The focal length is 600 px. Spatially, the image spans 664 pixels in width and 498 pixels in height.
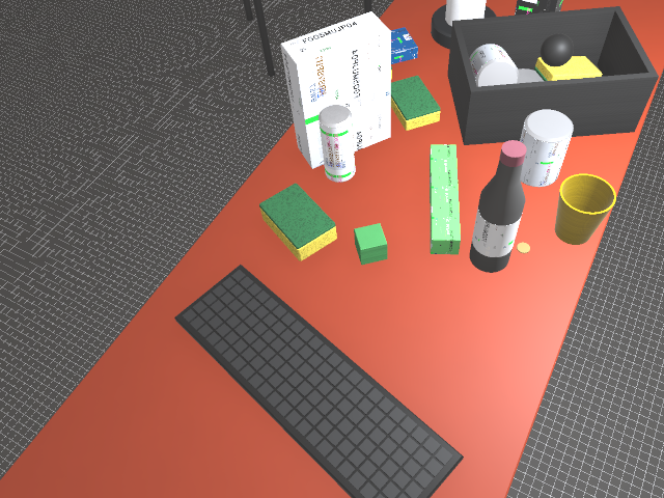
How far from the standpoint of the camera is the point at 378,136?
3.556 feet

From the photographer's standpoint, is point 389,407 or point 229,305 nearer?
point 389,407

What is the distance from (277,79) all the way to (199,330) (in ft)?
4.94

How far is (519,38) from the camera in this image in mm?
1119

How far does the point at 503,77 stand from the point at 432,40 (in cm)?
29.0

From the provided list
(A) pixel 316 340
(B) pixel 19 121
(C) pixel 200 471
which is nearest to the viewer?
(C) pixel 200 471

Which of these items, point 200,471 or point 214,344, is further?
point 214,344

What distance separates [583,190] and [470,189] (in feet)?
0.59

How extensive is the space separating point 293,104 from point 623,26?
0.59 m

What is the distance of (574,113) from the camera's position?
102.3 centimetres

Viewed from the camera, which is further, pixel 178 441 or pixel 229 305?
pixel 229 305

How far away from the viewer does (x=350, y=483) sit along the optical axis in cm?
73.3

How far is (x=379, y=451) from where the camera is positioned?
75.0cm

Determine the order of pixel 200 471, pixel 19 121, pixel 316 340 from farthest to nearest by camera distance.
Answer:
1. pixel 19 121
2. pixel 316 340
3. pixel 200 471

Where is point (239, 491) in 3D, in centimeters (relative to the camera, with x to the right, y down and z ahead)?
(-11.6, 30.3, 75.1)

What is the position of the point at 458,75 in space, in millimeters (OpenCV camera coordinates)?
(227, -313, 1082)

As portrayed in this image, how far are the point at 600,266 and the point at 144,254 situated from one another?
4.189 ft

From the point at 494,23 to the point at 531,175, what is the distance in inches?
12.24

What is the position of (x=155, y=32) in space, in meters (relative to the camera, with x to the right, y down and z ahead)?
(-0.714, -0.873, 2.423)

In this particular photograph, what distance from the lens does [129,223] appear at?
183.2 cm

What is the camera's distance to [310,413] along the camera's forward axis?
0.79 meters

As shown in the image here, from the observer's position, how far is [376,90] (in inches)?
39.37

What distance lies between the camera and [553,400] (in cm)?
140.7
